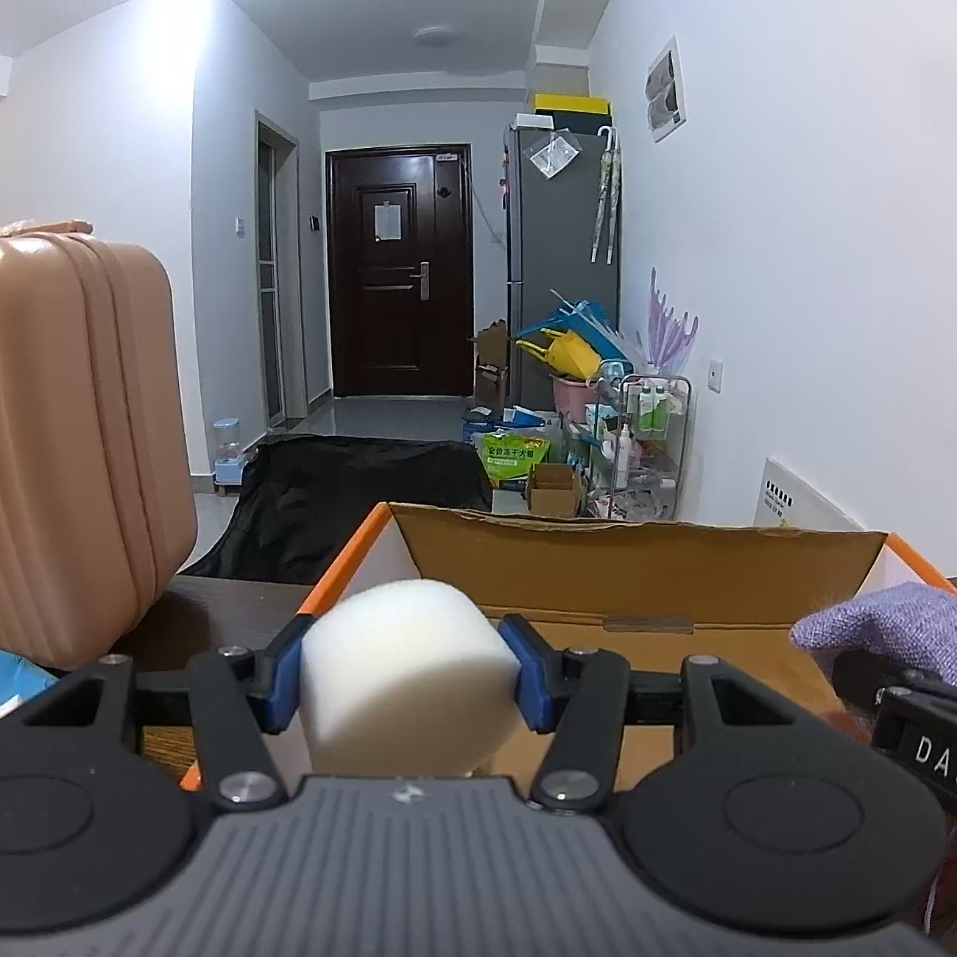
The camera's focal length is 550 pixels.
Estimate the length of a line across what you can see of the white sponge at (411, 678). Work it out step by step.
Real size ≈ 4.7 cm
Endpoints: (300, 678), (517, 678)
Apparent size = 517 - 300 = 217 px
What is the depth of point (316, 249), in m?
3.94
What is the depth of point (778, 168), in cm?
90.0
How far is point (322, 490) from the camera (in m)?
1.06
